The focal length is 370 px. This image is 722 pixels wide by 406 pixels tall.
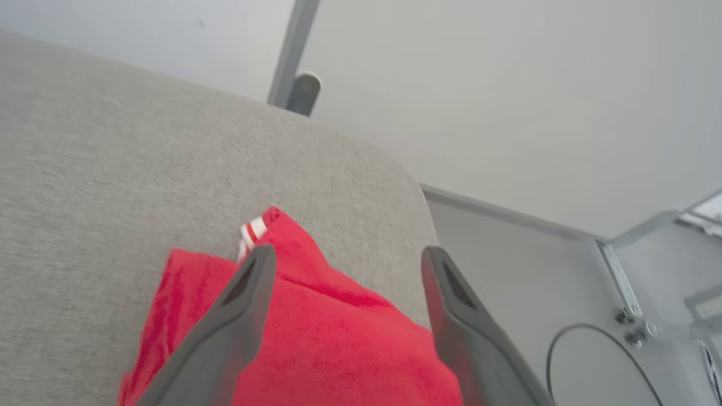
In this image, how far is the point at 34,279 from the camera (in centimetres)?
17.6

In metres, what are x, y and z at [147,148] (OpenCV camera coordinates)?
(-0.155, -0.040, 0.263)

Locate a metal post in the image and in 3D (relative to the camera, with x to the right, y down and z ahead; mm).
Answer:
[304, 19], at (-68, -220, 450)

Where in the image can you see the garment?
(322, 365)

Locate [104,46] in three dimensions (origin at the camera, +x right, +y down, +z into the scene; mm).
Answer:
(-320, -196, 451)

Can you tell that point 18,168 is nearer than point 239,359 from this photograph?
No

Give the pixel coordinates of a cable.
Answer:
(587, 326)

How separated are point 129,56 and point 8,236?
36.3 centimetres

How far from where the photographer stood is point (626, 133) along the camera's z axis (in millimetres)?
688

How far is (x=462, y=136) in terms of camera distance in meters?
0.673

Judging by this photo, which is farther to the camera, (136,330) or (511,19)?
(511,19)

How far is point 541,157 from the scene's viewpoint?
72.2 centimetres

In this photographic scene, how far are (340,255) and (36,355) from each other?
0.182 m

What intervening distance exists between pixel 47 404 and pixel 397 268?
0.225 m

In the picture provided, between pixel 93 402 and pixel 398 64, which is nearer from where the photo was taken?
pixel 93 402

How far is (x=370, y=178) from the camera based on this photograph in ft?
1.174

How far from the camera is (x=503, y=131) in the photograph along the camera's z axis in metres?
0.672

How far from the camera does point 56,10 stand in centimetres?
41.5

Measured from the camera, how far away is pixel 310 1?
17.10 inches

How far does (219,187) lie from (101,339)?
125mm
